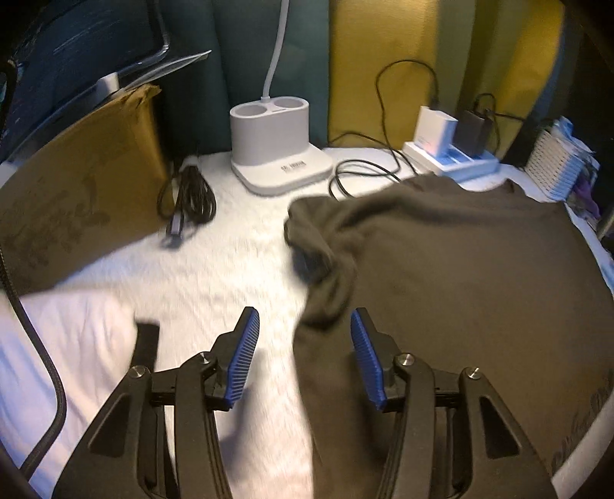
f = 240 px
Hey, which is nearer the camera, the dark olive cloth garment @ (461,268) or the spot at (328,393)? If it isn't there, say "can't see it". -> the spot at (328,393)
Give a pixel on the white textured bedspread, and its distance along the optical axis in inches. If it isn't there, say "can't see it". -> (238,260), 7 inches
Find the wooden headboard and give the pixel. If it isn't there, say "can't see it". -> can't see it
